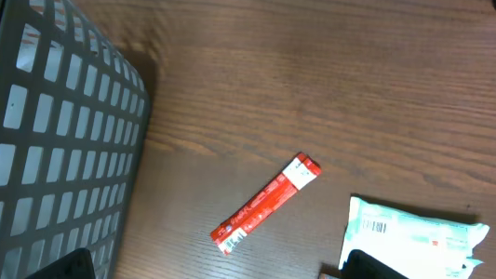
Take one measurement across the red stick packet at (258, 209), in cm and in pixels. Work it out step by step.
Physical span ~ 15.9 cm
Endpoints: (217, 246), (312, 161)
Apparent span = sqrt((312 - 217)**2 + (246 - 161)**2) = 127 px
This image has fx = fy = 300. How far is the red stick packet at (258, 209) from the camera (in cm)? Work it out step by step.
Depth = focal length * physical span / apparent span = 300 * 15.9 / 127 = 37.6 cm
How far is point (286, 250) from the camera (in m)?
0.372
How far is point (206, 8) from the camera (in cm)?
40.7
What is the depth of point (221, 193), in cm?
39.3
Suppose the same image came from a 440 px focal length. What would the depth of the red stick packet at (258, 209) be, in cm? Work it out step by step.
Depth = focal length * physical span / apparent span = 440 * 15.9 / 127 = 55.1 cm
